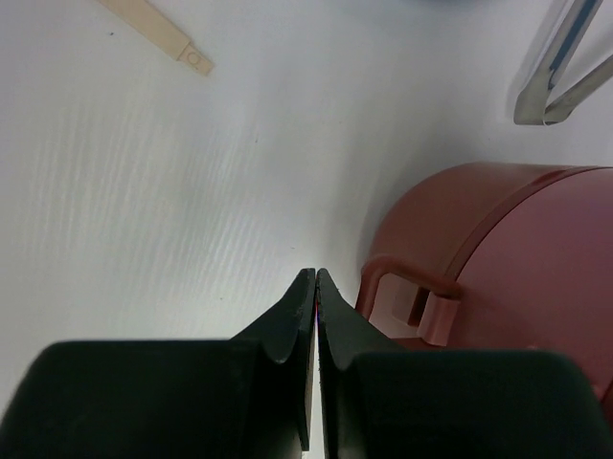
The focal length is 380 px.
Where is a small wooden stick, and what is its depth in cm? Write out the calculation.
Location: (182, 53)
Edges: (150, 40), (167, 18)
Span in pixels = sqrt((167 - 150)**2 + (40 - 18)**2) = 28 px
Real span ~ 1.4 cm
Distance from the camera = focal length * real span / span in pixels = 380 * 1.4 / 28 = 19.0 cm
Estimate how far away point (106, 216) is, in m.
0.200
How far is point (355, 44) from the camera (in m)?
0.210
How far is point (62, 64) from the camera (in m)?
0.180
